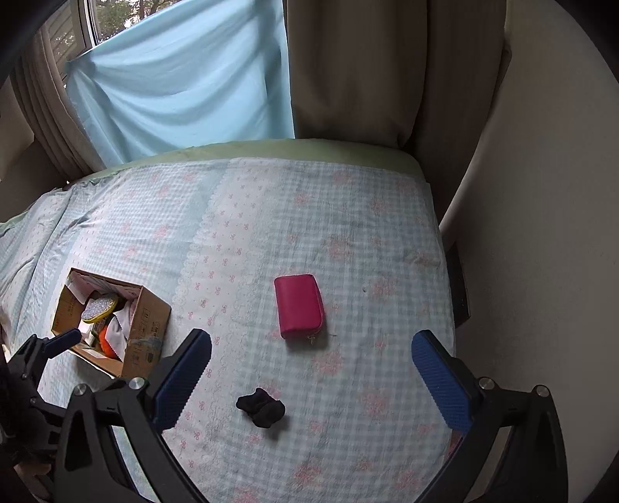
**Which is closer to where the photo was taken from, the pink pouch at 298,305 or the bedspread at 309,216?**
The pink pouch

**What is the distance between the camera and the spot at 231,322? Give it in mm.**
402 mm

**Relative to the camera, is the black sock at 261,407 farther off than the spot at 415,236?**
No

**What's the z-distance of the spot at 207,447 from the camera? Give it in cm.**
28.5 cm

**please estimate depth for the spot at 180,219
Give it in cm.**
53.1 cm

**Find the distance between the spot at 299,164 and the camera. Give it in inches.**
23.2 in

